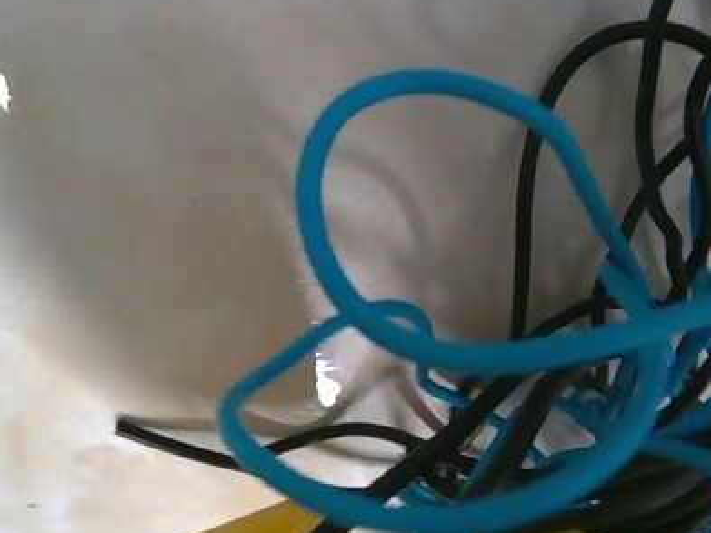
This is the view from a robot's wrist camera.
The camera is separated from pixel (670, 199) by 8.9 centimeters.
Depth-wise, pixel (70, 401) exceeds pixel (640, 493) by 2.4 centimeters.
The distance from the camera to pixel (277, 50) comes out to 7.2 centimeters.
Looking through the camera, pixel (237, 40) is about 7.2 centimeters away.
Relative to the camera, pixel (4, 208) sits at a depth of 7.8 centimeters.
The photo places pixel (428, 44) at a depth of 7.4 centimeters.
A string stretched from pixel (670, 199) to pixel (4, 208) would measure 7.8 centimeters.
